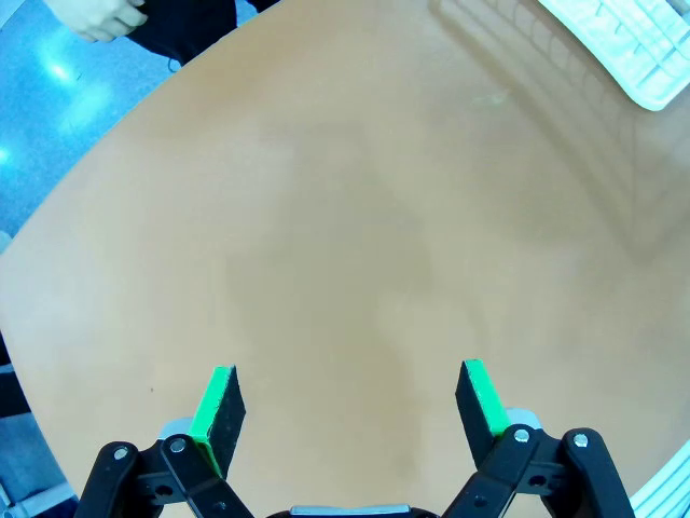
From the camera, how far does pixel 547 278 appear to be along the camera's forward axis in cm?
26.7

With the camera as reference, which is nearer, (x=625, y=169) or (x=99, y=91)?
(x=625, y=169)

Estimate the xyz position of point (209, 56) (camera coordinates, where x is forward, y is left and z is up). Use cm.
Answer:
(31.0, 12.4, 19.1)

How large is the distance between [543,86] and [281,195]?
24.0 cm

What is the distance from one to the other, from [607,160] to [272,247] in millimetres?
286

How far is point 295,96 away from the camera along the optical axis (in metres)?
0.30

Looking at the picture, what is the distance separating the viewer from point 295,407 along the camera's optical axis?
0.27m

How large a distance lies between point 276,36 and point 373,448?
1.153ft

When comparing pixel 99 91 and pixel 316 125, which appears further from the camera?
pixel 99 91

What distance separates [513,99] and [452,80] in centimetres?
5.4

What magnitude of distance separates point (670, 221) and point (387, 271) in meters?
0.26

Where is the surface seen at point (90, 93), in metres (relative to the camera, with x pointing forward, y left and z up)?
(1.089, 0.907, 0.610)

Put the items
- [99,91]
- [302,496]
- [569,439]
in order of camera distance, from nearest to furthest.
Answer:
1. [569,439]
2. [302,496]
3. [99,91]

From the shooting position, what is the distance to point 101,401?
11.08 inches

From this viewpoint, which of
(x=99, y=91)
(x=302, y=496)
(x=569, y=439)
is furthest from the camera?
(x=99, y=91)

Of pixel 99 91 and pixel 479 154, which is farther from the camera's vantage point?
pixel 99 91

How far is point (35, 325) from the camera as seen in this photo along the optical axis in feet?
0.96

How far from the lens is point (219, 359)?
28.0 centimetres

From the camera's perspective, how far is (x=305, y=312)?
27.9 centimetres

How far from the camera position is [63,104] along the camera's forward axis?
1.10 m

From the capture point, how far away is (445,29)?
0.29 m

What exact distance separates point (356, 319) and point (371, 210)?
0.261 ft

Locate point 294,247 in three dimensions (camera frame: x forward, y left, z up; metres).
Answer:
(0.284, 0.036, 0.013)
